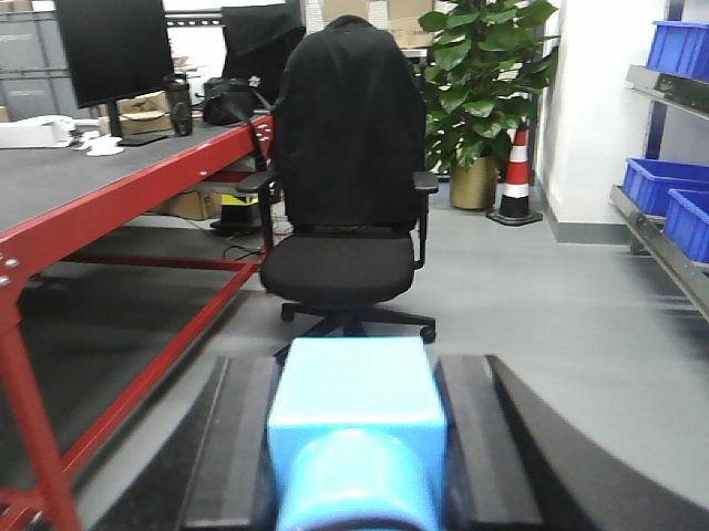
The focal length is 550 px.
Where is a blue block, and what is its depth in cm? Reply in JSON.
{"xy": [358, 417], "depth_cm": 8.5}
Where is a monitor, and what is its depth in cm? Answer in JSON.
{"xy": [116, 44], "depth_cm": 174.2}
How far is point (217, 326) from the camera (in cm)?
218.0
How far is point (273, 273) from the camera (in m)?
1.693
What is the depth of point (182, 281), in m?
2.579
